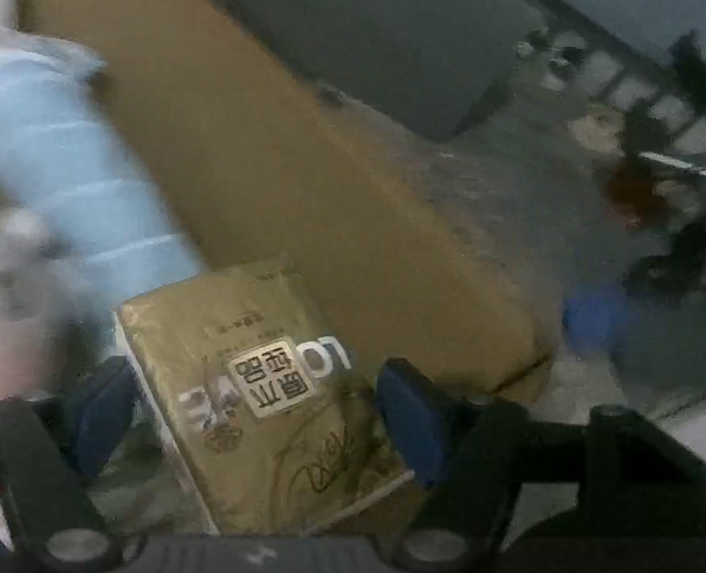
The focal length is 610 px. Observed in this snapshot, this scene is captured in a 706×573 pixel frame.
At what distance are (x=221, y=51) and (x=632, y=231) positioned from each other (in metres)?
1.704

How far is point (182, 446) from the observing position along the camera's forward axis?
0.415 ft

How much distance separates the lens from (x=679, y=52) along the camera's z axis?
67.43 inches

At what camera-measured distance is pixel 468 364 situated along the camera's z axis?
23.3cm

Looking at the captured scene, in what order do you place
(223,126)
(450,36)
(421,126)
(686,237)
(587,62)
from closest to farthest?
1. (223,126)
2. (450,36)
3. (421,126)
4. (686,237)
5. (587,62)

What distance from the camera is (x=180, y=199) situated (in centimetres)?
28.0

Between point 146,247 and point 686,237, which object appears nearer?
point 146,247

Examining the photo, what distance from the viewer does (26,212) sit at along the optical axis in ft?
0.717

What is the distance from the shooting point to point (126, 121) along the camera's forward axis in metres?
0.282

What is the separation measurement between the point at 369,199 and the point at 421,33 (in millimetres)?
998

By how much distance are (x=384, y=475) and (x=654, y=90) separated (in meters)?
2.120

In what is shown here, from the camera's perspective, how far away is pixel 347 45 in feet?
3.812

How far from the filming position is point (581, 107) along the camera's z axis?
1.921 metres

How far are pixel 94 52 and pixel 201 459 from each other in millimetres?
238

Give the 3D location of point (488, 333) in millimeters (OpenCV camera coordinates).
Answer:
(52, 18, 225)

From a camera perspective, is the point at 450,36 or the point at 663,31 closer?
the point at 450,36

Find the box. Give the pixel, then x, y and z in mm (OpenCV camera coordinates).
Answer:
(253, 131), at (-40, -64, 240)

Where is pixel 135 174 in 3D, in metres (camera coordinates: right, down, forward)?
(-0.086, -0.044, 0.227)
